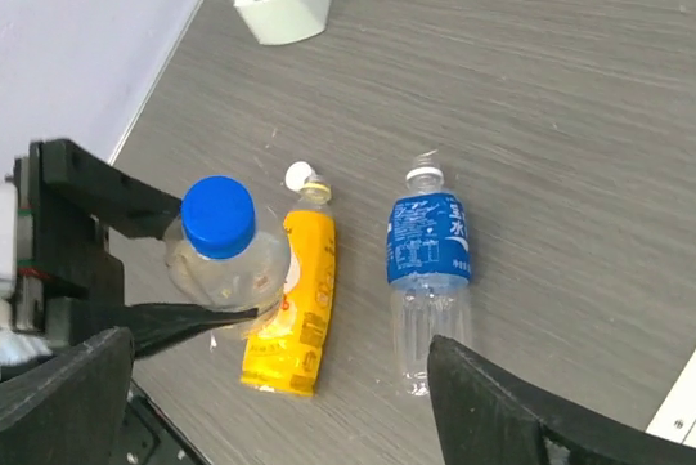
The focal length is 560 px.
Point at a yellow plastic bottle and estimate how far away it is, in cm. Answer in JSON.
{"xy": [282, 358], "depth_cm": 48.7}
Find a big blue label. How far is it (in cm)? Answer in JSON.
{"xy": [426, 226], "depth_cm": 44.4}
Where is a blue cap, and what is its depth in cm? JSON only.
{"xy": [218, 204], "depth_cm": 22.3}
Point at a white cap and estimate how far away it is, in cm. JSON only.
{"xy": [301, 169], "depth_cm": 57.8}
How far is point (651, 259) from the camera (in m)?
0.405
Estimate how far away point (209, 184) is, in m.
0.225
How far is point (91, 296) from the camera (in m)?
0.283
